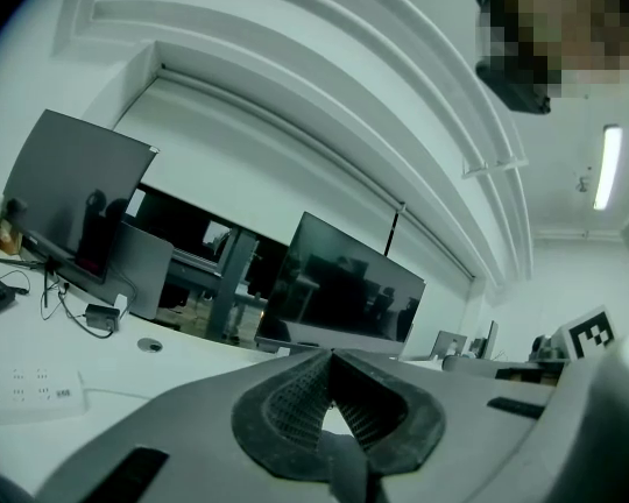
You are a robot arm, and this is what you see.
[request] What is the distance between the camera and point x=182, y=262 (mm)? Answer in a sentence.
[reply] The camera depth at point x=182, y=262 is 711 millimetres.
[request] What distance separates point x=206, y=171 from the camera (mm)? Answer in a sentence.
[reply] Point x=206, y=171 is at a depth of 689 millimetres.
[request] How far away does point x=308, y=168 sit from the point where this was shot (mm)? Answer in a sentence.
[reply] The z-distance from the camera to point x=308, y=168 is 889 millimetres.
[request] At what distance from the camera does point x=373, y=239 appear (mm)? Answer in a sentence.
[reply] Point x=373, y=239 appears at a camera distance of 1079 millimetres.
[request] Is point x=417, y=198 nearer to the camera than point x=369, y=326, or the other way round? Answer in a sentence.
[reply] Of point x=369, y=326 and point x=417, y=198, the camera is closer to point x=369, y=326.
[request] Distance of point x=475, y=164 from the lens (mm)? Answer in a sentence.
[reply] The photo places point x=475, y=164 at a depth of 765 millimetres.
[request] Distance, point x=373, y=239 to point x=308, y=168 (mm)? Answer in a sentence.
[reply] The distance from point x=373, y=239 to point x=308, y=168 is 576 millimetres.
